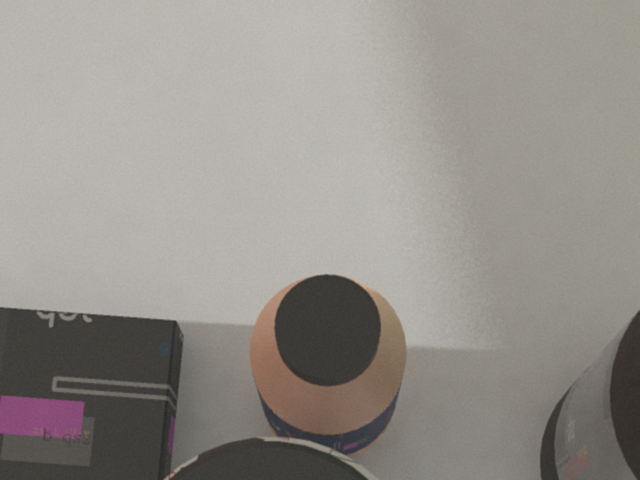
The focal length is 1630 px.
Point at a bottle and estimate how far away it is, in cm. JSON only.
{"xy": [329, 362], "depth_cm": 45.4}
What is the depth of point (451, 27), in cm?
61.2
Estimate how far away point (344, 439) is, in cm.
51.5
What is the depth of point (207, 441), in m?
0.575
